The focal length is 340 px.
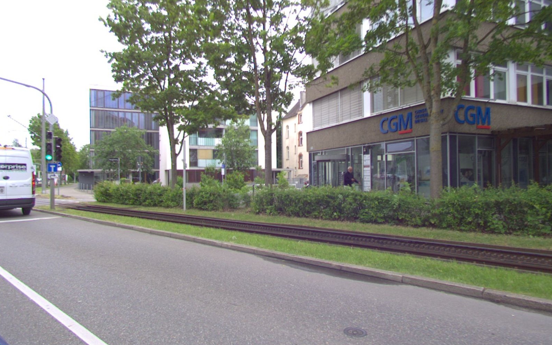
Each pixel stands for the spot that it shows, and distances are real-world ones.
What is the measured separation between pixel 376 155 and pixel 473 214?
9603mm

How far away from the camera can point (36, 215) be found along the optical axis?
14715 mm

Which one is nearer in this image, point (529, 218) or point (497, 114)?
point (529, 218)

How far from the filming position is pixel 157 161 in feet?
160

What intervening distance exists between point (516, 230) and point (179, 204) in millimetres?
13030

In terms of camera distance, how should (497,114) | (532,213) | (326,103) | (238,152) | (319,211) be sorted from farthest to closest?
(238,152)
(326,103)
(497,114)
(319,211)
(532,213)

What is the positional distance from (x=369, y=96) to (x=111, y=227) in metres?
13.6

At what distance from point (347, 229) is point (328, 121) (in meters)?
12.6

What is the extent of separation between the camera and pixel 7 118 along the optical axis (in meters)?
30.1

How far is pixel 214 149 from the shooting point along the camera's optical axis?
44481 millimetres

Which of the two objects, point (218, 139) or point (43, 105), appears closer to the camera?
point (43, 105)

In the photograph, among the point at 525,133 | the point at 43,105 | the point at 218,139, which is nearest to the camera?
the point at 525,133

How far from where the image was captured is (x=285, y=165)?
59018mm

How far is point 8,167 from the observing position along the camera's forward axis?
1292cm

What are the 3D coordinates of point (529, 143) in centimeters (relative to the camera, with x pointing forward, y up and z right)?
(1830, 149, 1323)

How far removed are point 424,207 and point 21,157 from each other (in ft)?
47.8

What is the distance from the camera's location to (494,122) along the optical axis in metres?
14.5

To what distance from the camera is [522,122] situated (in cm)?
1529

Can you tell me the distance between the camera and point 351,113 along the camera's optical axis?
1941 cm

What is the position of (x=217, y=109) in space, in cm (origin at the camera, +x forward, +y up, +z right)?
(1563, 280, -264)

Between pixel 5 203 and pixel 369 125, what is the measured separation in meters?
16.2

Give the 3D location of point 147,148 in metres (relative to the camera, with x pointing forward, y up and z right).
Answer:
(39.78, 2.67, -14.98)
